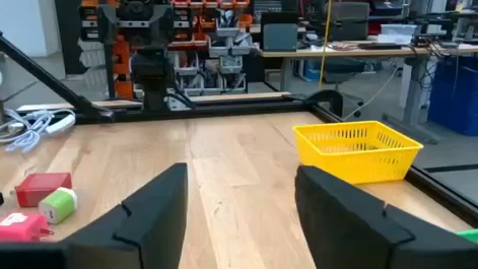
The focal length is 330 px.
1. To move the red plug block at (20, 227) to the centre of the picture, should it be slid right or left?
right
2. Which way should I slide the picture under the crop box to centre the yellow basket at (382, 152), left or right?
left
